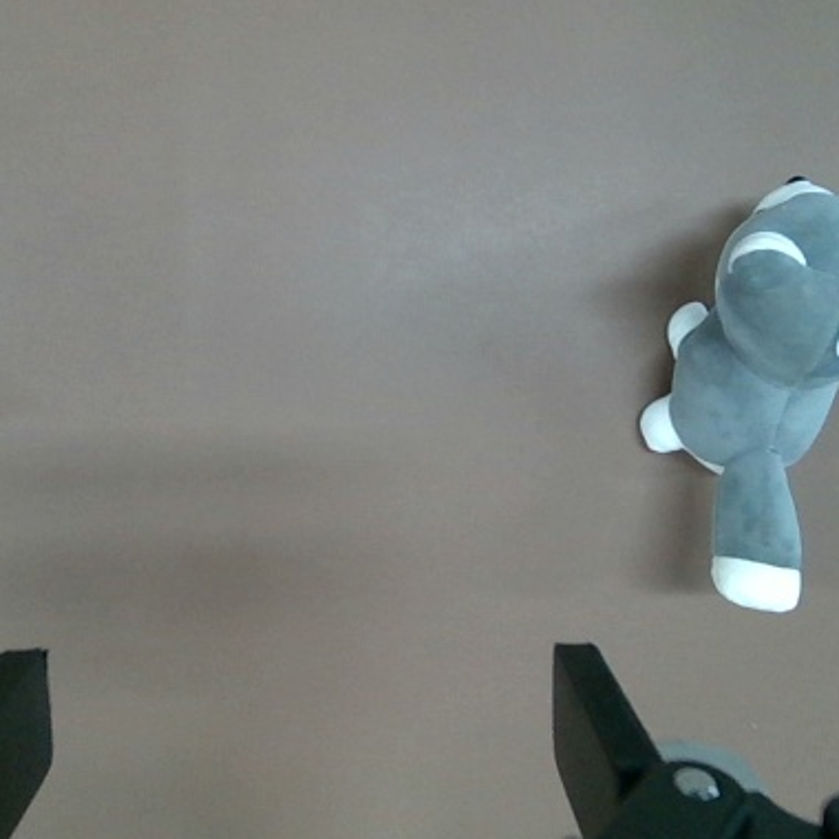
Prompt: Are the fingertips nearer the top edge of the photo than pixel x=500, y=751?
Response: Yes.

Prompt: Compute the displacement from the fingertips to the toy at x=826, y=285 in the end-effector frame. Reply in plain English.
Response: 28.1 centimeters right, 5.9 centimeters up and 32.7 centimeters forward in the gripper frame.

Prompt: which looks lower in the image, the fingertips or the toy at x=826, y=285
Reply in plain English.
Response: The fingertips are lower in the image.

